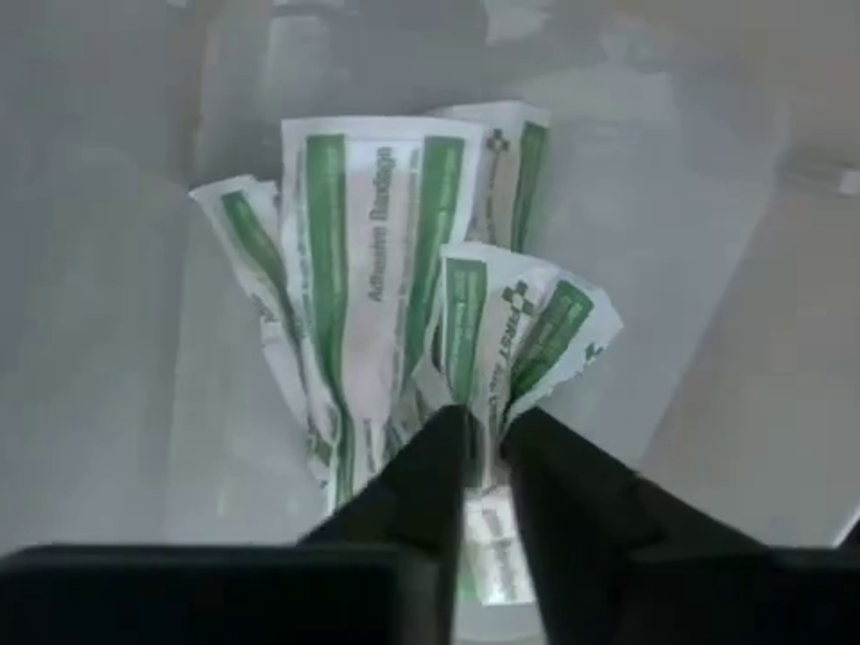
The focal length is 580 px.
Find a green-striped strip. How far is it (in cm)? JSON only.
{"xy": [561, 319], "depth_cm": 10.4}
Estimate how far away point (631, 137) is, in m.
0.12
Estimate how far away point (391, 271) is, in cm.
10.7
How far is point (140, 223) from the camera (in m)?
0.13
